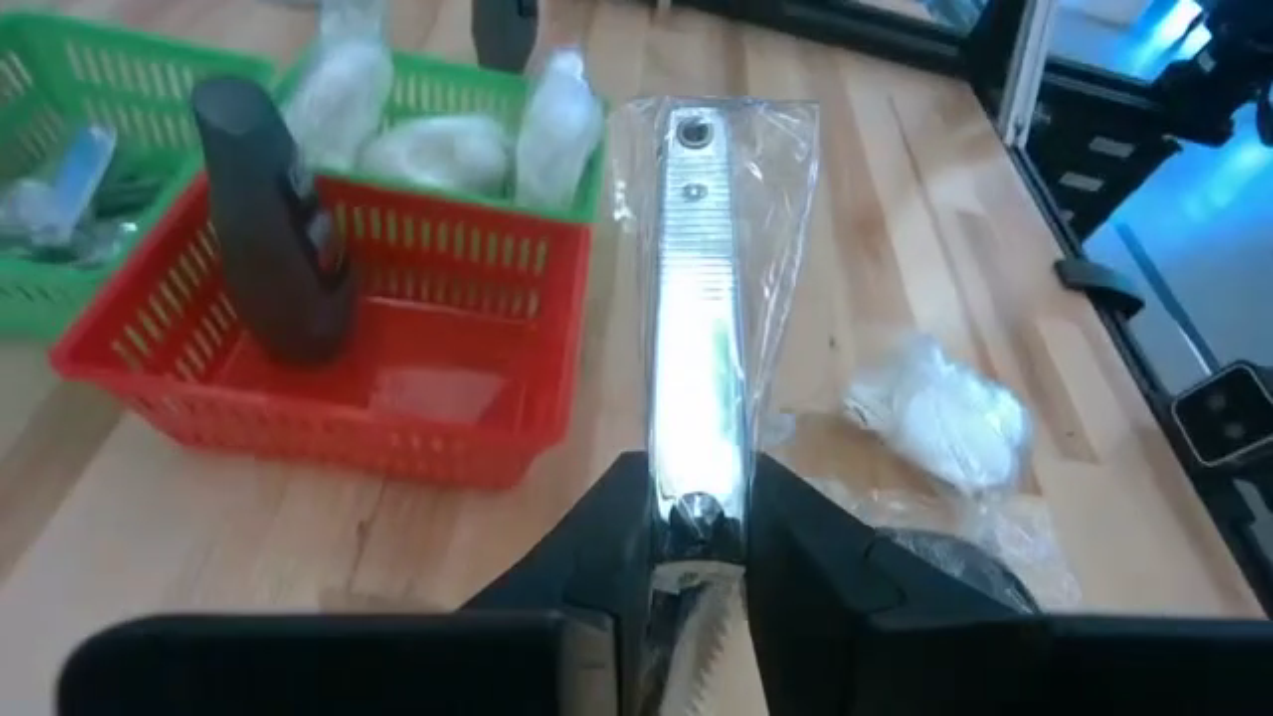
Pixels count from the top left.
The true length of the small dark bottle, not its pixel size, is 0.104m.
